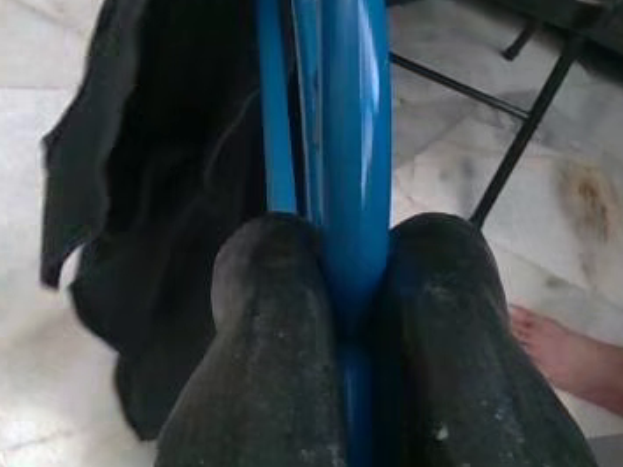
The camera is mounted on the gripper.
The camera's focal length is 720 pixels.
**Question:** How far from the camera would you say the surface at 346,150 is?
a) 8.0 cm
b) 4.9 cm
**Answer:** a)

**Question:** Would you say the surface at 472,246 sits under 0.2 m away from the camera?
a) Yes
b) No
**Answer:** a)

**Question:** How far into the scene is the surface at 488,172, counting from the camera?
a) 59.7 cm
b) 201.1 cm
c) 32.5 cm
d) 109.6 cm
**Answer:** d)

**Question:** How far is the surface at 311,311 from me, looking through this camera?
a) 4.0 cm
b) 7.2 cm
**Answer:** b)

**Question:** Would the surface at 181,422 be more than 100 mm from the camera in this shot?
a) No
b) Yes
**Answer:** a)

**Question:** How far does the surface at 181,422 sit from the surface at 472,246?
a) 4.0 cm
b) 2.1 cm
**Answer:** a)

